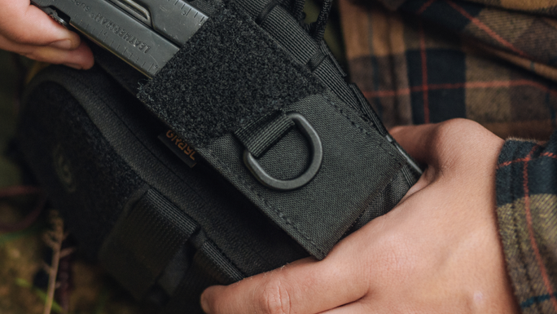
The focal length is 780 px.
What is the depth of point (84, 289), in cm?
38.9
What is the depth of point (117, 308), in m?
0.387
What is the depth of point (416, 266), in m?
0.262
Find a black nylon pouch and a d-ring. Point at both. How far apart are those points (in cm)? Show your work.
Black nylon pouch: at (217, 99), depth ≈ 26.8 cm
D-ring: at (296, 179), depth ≈ 26.3 cm
Difference across the image ≈ 3.8 cm
Depth difference = 26.8 − 26.3 = 0.5 cm
Distance = √(difference across the image² + depth difference²) = √(3.8² + 0.5²) = 3.8 cm
